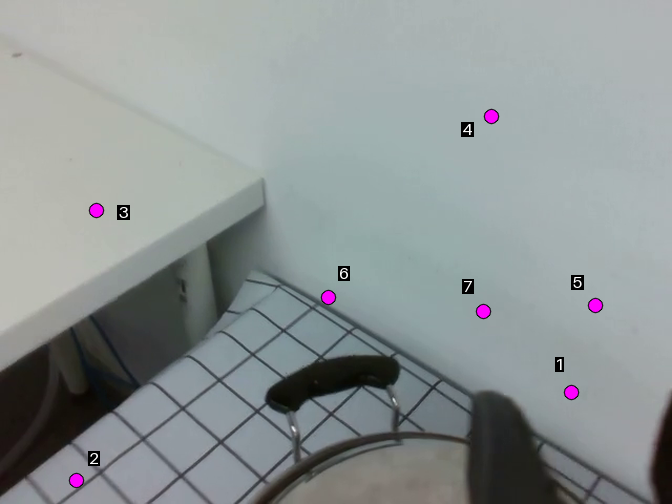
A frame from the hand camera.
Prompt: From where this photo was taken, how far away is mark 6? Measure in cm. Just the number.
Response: 64.9

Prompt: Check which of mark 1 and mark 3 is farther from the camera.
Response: mark 3

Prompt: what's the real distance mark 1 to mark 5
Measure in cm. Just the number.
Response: 8.9

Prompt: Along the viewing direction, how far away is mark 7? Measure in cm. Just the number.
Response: 51.9

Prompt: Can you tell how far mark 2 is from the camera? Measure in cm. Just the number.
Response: 47.0

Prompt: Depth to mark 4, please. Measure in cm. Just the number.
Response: 42.7

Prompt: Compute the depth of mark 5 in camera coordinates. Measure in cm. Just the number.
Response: 44.6

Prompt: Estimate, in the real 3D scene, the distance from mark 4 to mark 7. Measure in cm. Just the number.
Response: 16.6

